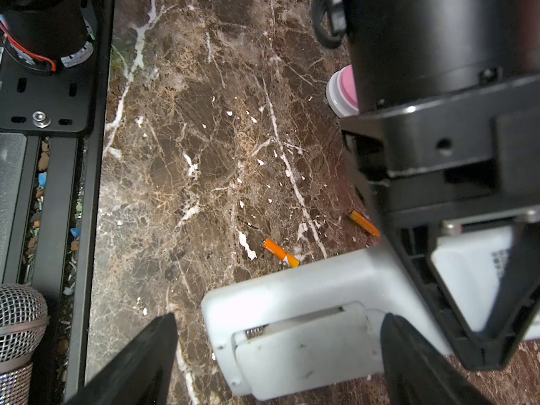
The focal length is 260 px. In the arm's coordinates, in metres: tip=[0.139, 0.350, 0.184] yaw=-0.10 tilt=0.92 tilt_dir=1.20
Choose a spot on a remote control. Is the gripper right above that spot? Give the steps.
Remote control: at (309, 294)
Where the gripper would land: (257, 325)
Gap right in the image: about 0.019 m
Gap up in the image: about 0.012 m
Image right, in the arm's axes = (cos(yaw), sin(yaw)) = (cos(-0.10), sin(-0.10)) = (0.995, -0.100)
Image up, in the arm's axes = (-sin(yaw), cos(yaw)) = (0.100, 0.995)
Move = gap right * image right + gap up * image up = 0.019 * (0.995, -0.100) + 0.012 * (0.100, 0.995) = (0.020, 0.010) m
Target = tip + move = (0.139, 0.350) + (0.020, 0.010) = (0.159, 0.360) m
Distance to move = sqrt(0.020^2 + 0.010^2) = 0.022 m
Lined up (within 0.02 m)? 0.022 >= 0.02, so no
